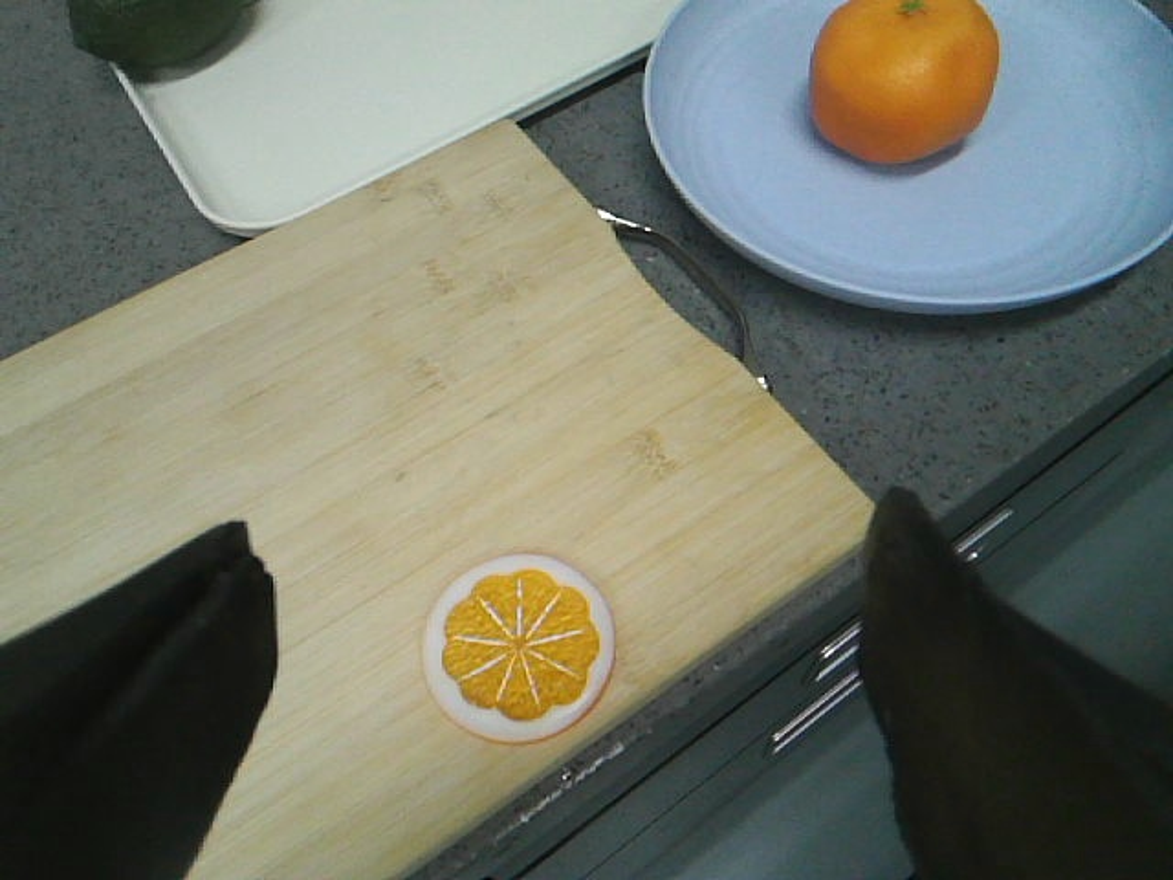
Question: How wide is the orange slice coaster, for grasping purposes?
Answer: 2.3 in

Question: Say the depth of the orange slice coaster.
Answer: 10.7 in

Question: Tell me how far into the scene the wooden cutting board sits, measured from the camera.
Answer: 13.0 in

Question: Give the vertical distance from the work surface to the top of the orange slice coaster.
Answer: 0.7 in

